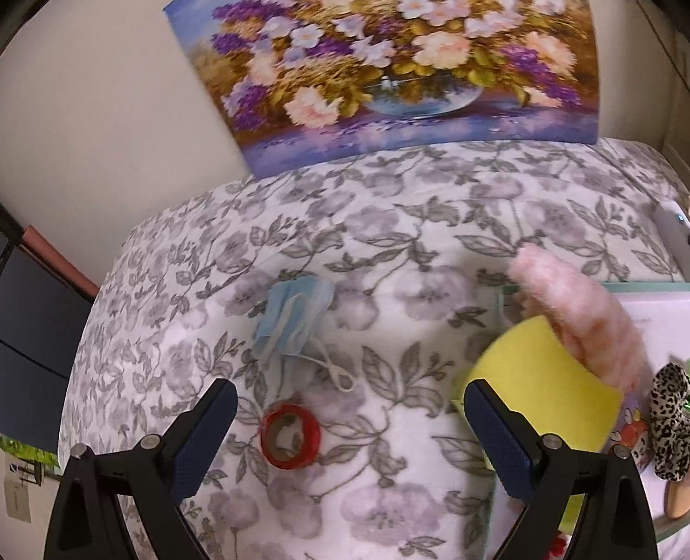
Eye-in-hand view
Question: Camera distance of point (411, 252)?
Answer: approximately 288 millimetres

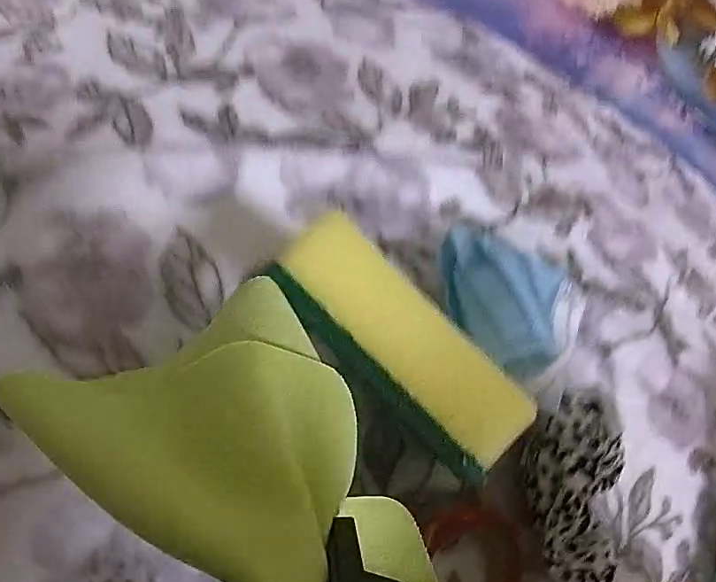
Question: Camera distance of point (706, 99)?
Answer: approximately 373 millimetres

